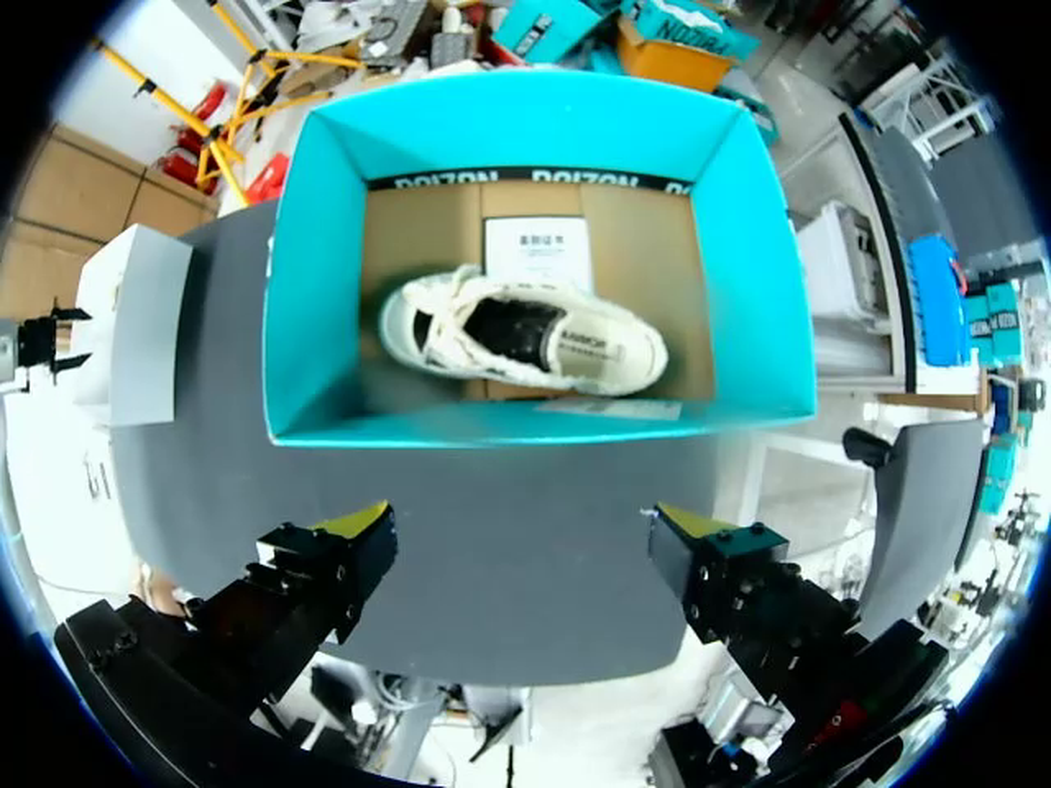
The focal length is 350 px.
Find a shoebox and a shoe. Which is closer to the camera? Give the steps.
Shoebox: pixel (388, 204), depth ~ 33.7 cm
Shoe: pixel (462, 324), depth ~ 26.8 cm
Compare the depths: 26.8 < 33.7
Closer to the camera: shoe
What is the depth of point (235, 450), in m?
0.346
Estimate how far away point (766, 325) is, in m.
0.246
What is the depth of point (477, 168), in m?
0.314
